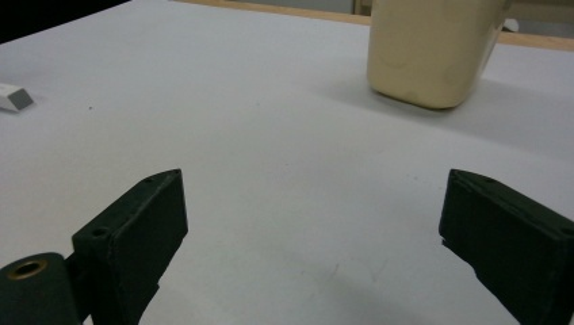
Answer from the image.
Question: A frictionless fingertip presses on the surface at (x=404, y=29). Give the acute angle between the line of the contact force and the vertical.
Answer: 89 degrees

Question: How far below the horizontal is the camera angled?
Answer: 43 degrees

